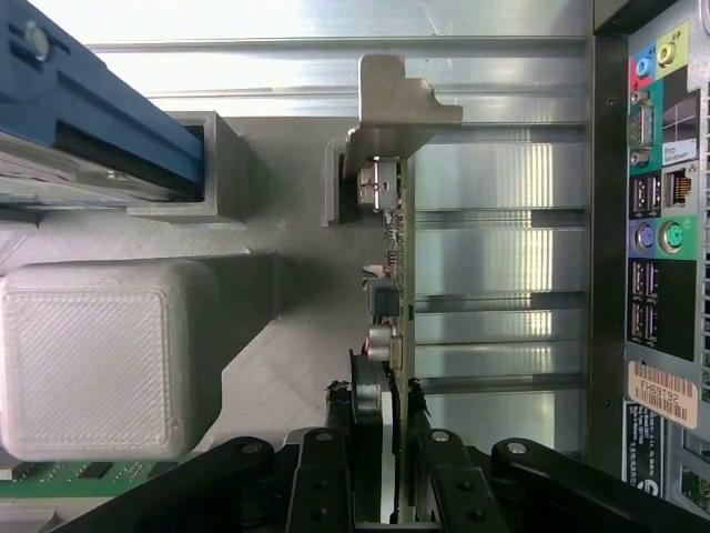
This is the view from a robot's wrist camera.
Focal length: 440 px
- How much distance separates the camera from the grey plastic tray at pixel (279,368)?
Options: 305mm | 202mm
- 202mm
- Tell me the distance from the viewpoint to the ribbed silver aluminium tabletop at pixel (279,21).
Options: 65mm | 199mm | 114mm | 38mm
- 199mm
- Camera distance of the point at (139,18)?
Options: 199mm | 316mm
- 199mm
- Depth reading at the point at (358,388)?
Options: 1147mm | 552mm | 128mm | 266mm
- 128mm
